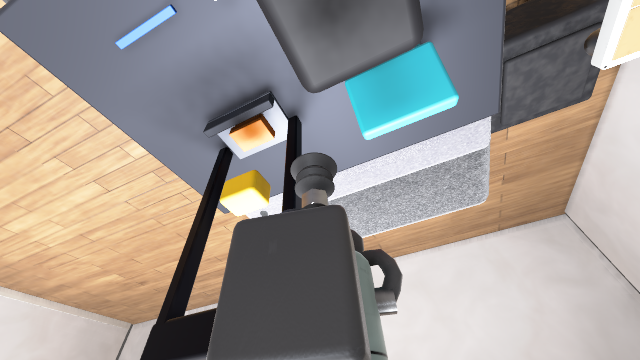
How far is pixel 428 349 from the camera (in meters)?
2.281

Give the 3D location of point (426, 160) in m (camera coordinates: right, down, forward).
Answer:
(0.337, -0.062, 0.801)

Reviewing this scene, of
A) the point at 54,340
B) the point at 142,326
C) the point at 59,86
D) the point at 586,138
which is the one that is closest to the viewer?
the point at 59,86

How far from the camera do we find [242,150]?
2.202 feet

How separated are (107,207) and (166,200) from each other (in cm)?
50.4

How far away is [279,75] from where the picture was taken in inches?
21.63

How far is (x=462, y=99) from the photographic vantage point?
613mm

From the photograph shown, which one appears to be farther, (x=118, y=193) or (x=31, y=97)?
(x=118, y=193)

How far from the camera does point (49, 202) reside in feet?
6.600

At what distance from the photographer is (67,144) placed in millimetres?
1644

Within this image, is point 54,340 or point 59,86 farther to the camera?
point 54,340

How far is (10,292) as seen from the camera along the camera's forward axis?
2.992 m

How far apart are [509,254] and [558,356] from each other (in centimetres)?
82.9

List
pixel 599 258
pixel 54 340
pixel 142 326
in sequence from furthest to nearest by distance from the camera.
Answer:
pixel 142 326 → pixel 54 340 → pixel 599 258

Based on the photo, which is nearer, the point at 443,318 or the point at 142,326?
the point at 443,318

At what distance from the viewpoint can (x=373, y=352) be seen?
0.068 m

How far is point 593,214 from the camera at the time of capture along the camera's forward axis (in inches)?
82.63

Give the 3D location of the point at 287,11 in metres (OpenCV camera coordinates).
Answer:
(-0.021, -0.109, 0.164)

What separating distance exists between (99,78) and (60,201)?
220.8cm

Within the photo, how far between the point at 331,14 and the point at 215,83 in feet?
1.529

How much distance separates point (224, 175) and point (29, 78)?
1.589m

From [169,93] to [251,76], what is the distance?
191 millimetres

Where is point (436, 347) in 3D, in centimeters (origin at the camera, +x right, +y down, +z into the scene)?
(104.3, 150.0, 226.5)
